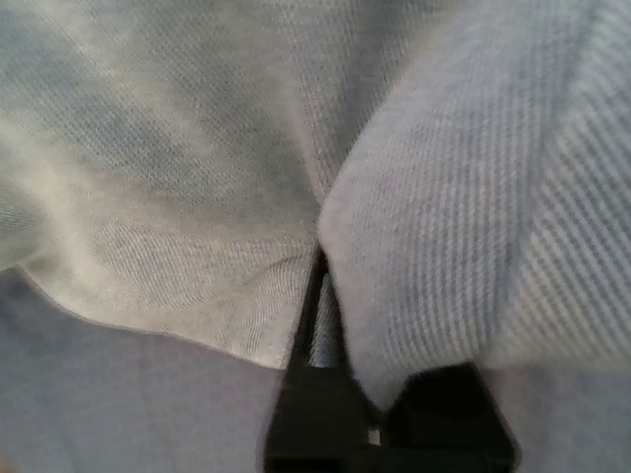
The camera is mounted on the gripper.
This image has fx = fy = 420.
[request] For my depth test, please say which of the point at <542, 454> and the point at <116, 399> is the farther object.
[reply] The point at <116, 399>
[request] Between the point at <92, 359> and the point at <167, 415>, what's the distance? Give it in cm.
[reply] About 4.4 cm
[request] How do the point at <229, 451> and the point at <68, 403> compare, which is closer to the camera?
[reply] The point at <229, 451>
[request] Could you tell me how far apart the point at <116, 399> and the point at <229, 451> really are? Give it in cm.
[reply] About 6.2 cm
